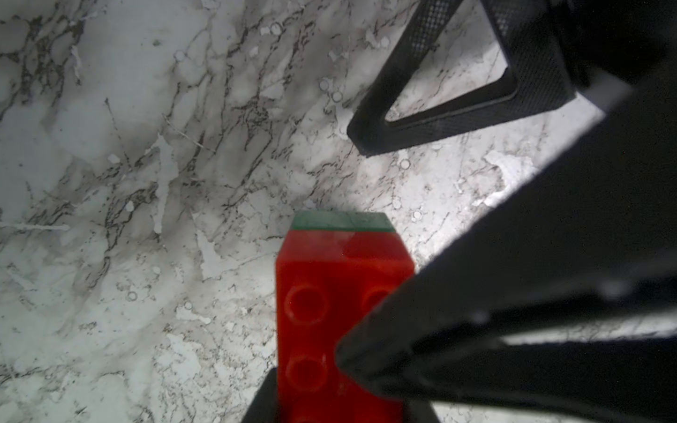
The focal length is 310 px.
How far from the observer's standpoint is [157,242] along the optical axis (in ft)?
0.530

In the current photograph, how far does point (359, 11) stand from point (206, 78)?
76mm

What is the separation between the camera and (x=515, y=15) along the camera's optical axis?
0.097 m

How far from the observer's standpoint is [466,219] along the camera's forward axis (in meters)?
0.167

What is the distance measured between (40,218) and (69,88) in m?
0.063

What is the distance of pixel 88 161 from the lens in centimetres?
15.0

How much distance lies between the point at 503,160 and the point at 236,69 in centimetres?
13.7

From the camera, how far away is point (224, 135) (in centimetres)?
15.0

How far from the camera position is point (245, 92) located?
146 millimetres

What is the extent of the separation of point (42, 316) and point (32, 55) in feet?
0.407

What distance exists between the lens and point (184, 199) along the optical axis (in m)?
0.157

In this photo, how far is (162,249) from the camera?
0.534 ft

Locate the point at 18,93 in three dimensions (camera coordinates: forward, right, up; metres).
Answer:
(0.141, -0.147, 0.051)

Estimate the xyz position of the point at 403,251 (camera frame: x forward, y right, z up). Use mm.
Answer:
(74, 15, -9)

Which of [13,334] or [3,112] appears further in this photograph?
[13,334]

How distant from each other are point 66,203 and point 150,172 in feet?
0.149

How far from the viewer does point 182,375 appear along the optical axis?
181 mm

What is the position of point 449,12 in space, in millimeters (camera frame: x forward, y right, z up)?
(98, 35, 59)

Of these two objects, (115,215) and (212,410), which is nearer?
(115,215)

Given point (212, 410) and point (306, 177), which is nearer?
point (306, 177)

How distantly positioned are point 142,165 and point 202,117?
0.124 ft
